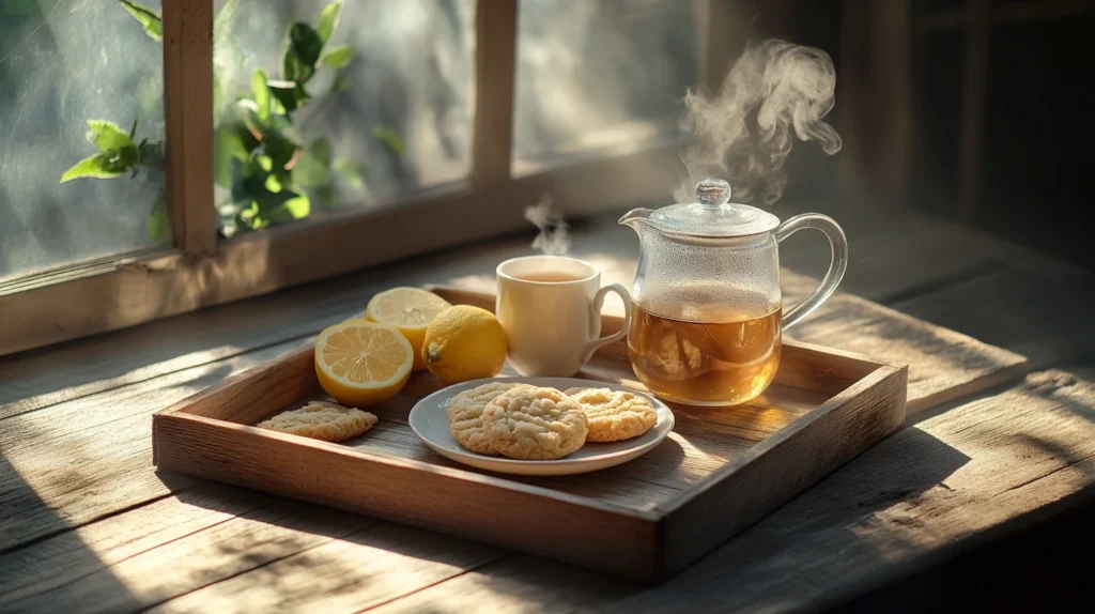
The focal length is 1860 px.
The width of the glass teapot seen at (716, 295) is 134 millimeters.
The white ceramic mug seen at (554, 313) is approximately 85 millimeters in width.
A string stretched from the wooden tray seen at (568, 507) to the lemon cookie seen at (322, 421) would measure 199 millimeters.
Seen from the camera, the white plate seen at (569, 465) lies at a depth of 1102 millimeters.
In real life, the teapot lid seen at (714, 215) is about 82 millimeters long.
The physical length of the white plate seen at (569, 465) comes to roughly 152 millimeters.
